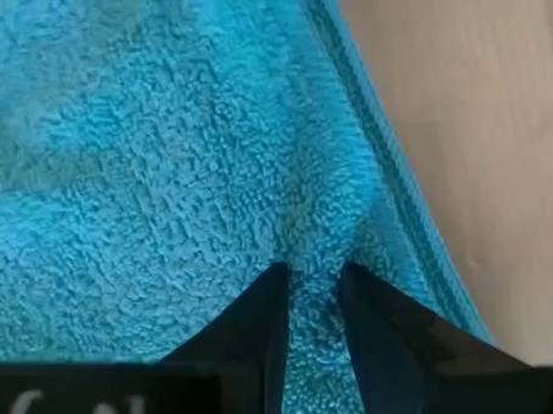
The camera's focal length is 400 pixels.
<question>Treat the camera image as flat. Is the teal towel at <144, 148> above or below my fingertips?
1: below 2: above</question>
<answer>2</answer>
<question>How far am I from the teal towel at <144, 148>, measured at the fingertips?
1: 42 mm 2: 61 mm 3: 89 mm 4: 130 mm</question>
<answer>2</answer>
